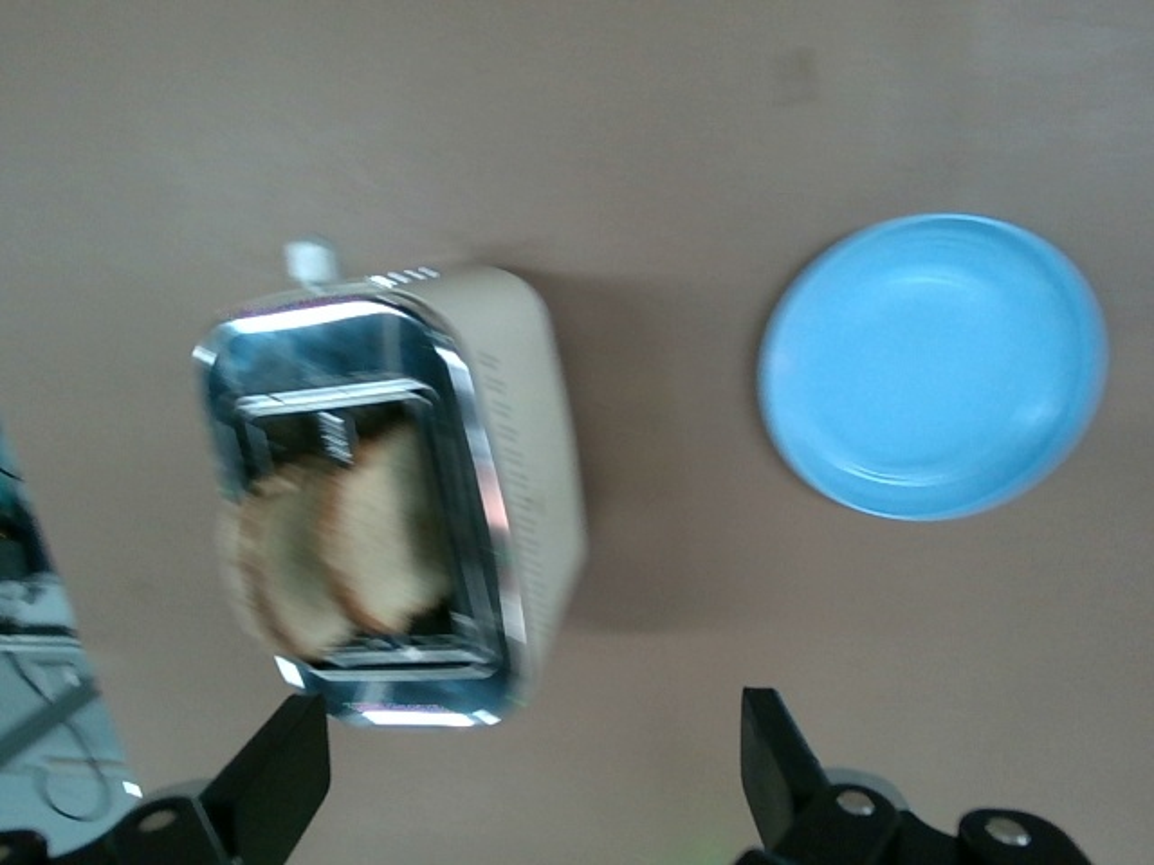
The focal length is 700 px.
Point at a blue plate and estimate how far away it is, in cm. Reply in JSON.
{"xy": [931, 368], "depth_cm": 45.3}
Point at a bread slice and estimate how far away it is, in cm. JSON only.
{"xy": [379, 521], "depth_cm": 34.1}
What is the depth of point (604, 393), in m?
0.505
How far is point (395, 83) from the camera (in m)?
0.465
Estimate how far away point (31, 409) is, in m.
0.598
